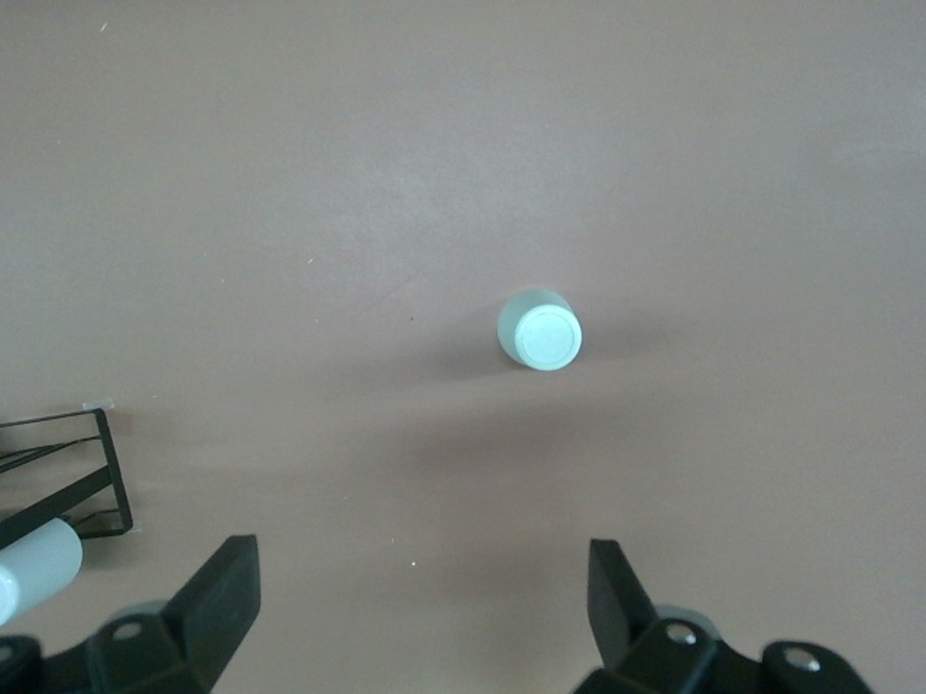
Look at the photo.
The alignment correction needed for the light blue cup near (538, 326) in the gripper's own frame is 0.07 m right and 0.04 m up.
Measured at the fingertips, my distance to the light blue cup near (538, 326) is 0.31 m.
